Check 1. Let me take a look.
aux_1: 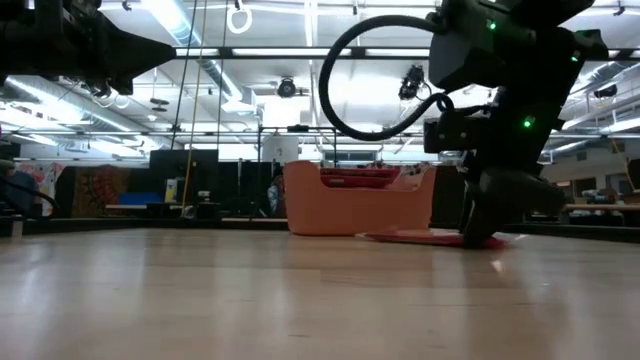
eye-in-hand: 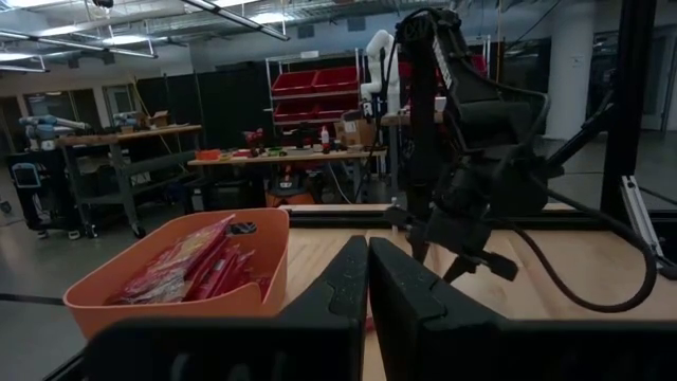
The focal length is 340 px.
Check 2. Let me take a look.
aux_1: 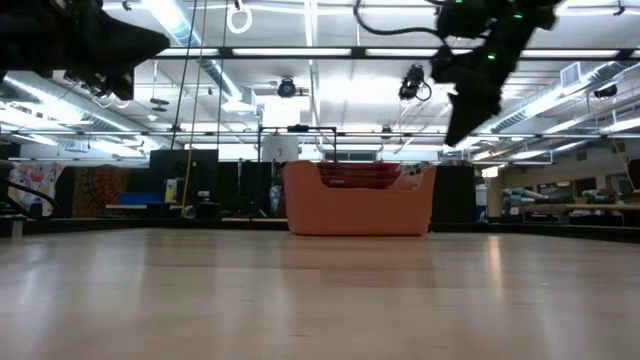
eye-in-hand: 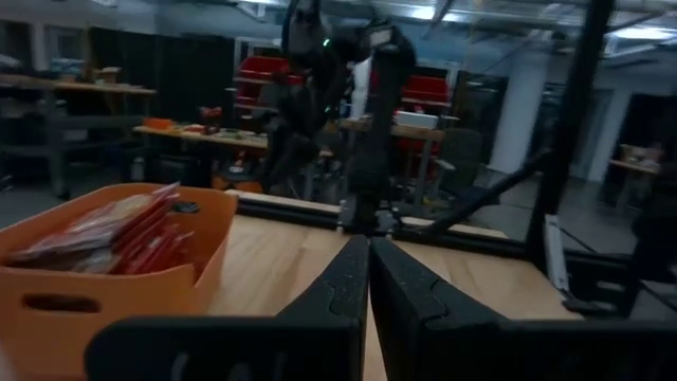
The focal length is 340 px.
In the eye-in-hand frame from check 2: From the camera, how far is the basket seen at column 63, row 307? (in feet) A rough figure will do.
roughly 1 foot
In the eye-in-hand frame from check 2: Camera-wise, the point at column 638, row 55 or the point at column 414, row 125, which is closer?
the point at column 414, row 125
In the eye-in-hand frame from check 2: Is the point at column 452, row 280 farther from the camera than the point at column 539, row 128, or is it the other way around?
the point at column 539, row 128
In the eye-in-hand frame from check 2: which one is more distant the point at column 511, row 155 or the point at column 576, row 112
the point at column 511, row 155
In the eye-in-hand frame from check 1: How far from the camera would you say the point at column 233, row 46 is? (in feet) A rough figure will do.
roughly 16 feet
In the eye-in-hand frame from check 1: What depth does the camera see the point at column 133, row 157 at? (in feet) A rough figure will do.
roughly 11 feet
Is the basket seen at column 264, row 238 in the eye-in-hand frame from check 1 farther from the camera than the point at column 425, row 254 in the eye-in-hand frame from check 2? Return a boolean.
false
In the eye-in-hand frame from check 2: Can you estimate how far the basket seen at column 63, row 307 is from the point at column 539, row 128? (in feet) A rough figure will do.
roughly 17 feet
